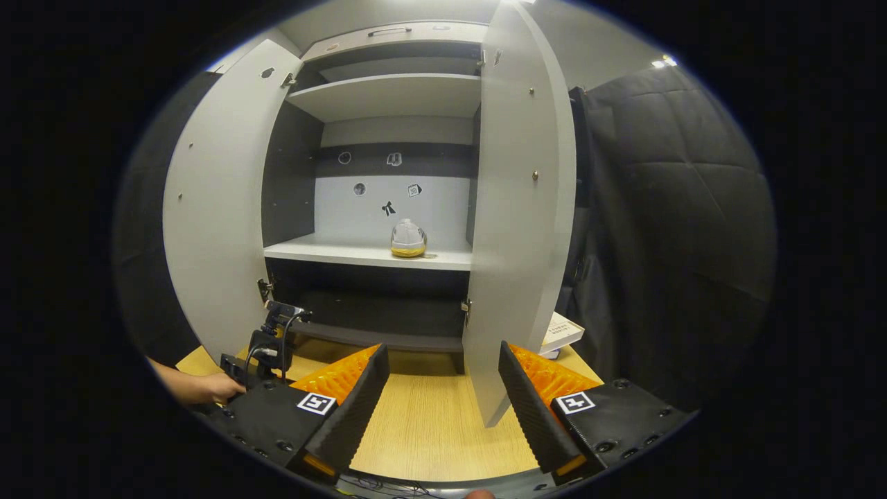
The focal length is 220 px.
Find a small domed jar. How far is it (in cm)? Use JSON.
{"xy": [408, 239], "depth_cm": 39.5}
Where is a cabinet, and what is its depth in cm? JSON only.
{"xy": [388, 97], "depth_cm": 41.6}
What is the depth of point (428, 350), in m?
0.405
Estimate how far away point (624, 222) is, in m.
0.670
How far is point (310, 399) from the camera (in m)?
0.059
